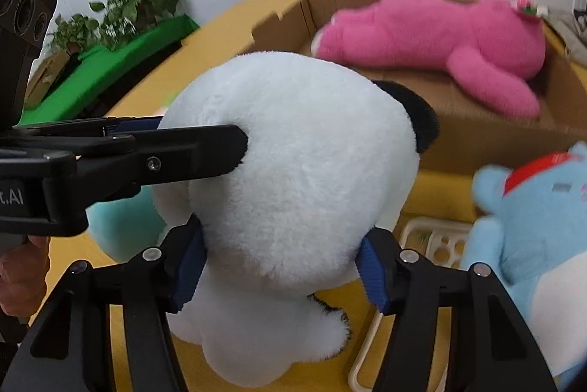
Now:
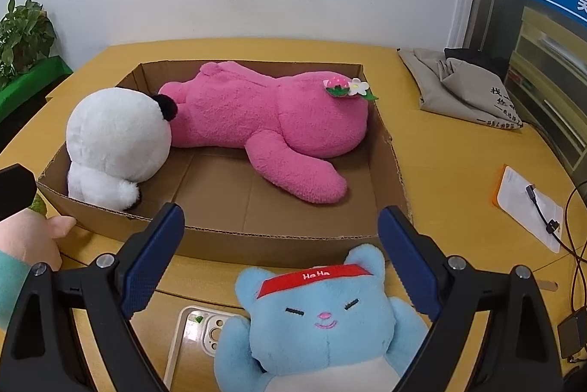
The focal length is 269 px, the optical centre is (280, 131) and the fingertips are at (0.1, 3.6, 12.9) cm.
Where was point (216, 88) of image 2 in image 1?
[413, 3]
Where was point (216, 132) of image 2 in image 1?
[418, 45]
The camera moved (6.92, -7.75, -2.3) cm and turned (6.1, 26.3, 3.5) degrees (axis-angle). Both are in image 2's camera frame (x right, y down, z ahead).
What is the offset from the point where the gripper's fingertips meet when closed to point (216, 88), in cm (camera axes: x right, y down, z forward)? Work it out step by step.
In image 1: (413, 3)
Lens distortion: too large to triangulate
Depth ~ 35.4 cm
Right of the camera ~ -8.7 cm
Down from the camera ~ -5.9 cm
From the fingertips = (right, down, depth) - fingertips = (-8.7, -5.9, 35.4) - (0.1, 3.6, 12.9) = (-8.8, -9.5, 22.5) cm
Between the fingers? no
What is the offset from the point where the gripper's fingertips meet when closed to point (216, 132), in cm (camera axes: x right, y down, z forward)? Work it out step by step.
In image 1: (418, 45)
Lens distortion: too large to triangulate
Depth ~ 35.7 cm
Right of the camera ~ -8.8 cm
Down from the camera ~ 0.2 cm
From the fingertips = (right, down, depth) - fingertips = (-8.8, 0.2, 35.7) - (0.1, 3.6, 12.9) = (-8.9, -3.4, 22.8) cm
Between the fingers? no
